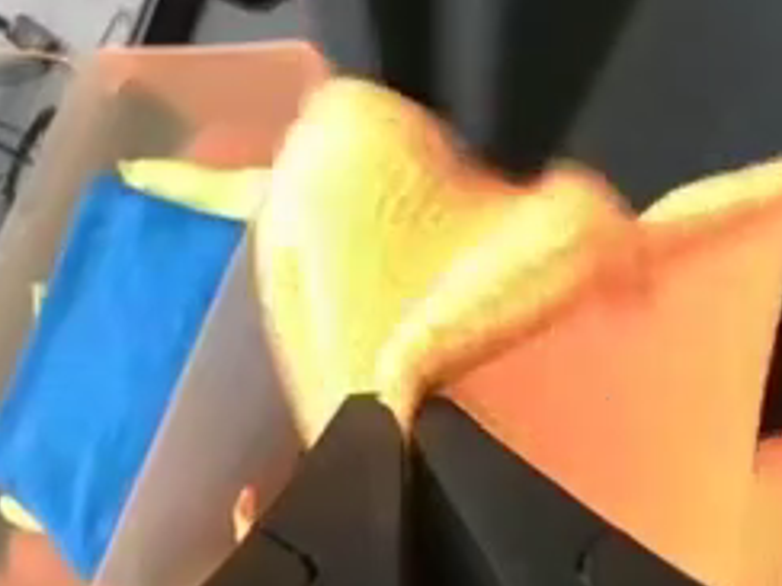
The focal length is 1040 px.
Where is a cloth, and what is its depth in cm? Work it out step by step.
Pixel: (145, 260)
Edges: (32, 518), (167, 203)
Apparent span = sqrt((167 - 32)^2 + (518 - 203)^2) = 343 px
Actual span ≈ 14.4 cm
Distance from the camera = focal length * actual span / apparent span = 1040 * 14.4 / 343 = 43.7 cm
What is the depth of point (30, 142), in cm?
281.4
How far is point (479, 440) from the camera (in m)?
0.09
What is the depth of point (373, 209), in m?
0.13
